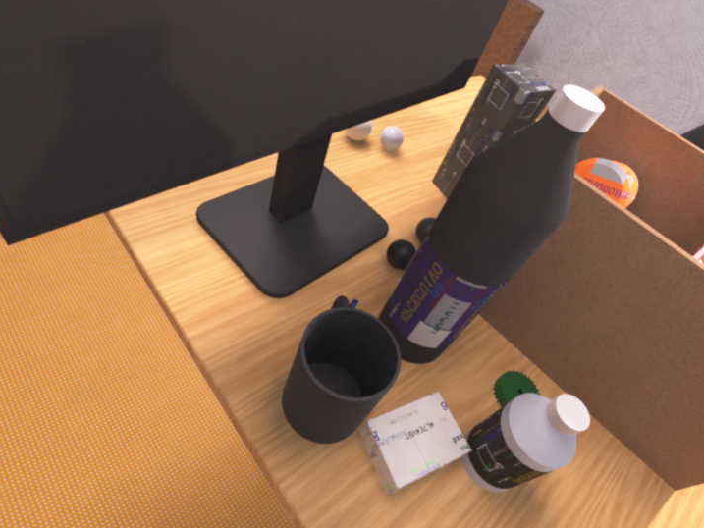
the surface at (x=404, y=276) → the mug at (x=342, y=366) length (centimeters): 11.7
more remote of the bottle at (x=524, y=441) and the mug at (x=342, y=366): mug
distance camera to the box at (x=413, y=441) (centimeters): 40.2
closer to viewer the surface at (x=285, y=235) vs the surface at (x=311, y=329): surface at (x=311, y=329)
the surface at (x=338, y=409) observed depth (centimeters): 34.0
